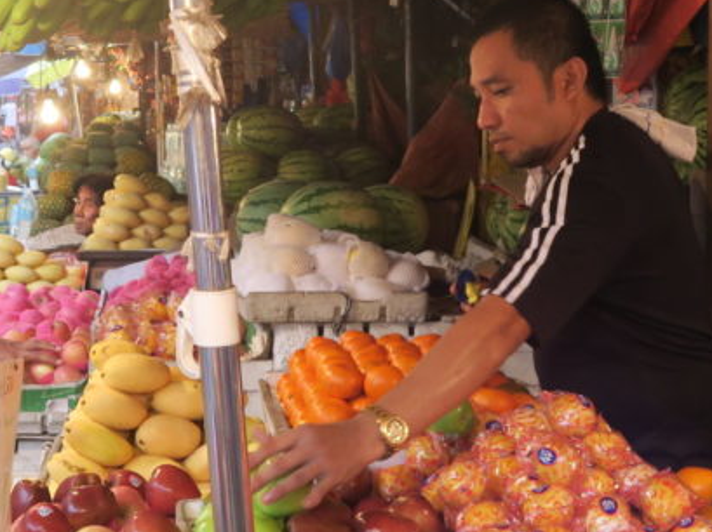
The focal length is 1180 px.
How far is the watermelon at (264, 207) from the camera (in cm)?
604.7
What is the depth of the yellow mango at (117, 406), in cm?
320.5
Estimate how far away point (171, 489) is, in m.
2.64
